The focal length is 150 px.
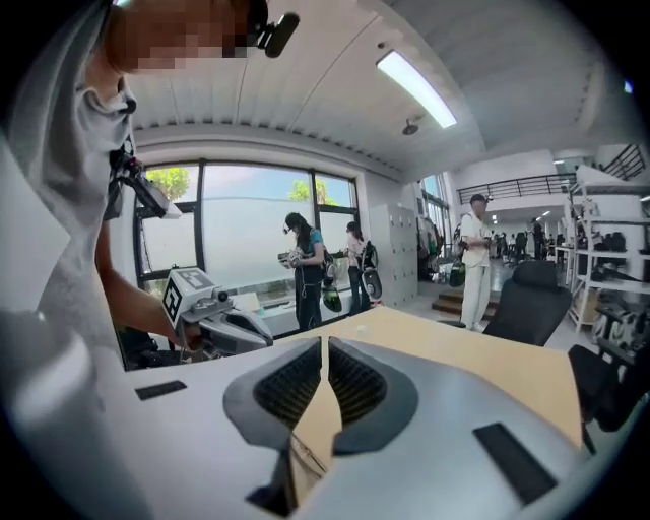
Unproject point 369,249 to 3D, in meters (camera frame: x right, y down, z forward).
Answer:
(0.673, -0.192, 2.232)

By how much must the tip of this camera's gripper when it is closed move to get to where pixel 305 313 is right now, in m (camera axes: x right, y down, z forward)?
(-0.190, 0.483, 1.450)

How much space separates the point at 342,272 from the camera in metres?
2.708

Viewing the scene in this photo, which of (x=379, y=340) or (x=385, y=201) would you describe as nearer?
(x=379, y=340)

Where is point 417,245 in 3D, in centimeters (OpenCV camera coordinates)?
(205.0, -37.0, 304.2)

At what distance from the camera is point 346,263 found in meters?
2.735

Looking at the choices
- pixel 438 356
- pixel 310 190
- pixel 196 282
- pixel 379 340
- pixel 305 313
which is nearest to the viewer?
pixel 196 282

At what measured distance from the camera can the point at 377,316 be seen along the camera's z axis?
80.7 cm

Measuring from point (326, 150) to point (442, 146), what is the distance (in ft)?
6.552

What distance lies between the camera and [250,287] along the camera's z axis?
2008 mm

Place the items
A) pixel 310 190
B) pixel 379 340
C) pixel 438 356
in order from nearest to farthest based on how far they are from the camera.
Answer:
pixel 438 356 < pixel 379 340 < pixel 310 190

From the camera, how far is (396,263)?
2334mm

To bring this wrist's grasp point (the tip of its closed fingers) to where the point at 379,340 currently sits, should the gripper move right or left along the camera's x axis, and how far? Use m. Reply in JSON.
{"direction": "right", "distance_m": 0.239}

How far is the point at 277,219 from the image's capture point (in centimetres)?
216.2

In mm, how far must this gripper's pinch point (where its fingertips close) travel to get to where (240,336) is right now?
134

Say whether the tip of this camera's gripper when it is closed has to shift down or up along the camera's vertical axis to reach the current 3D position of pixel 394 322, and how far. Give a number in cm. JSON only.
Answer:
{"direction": "down", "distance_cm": 25.5}

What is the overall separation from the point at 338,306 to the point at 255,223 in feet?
5.102

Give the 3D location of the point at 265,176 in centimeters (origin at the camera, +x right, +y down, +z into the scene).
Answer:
(-86.1, -126.9, 201.4)

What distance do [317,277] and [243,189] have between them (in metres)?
1.617

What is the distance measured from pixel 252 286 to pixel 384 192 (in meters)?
2.881

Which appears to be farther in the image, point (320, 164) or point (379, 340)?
point (320, 164)

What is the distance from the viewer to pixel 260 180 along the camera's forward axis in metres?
1.984

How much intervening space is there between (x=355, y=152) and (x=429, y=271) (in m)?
2.988

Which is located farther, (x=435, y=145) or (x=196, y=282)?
(x=435, y=145)

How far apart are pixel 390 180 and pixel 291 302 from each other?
3.035 meters

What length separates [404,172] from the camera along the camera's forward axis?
2.816 meters

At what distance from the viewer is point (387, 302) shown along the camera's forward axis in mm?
2431
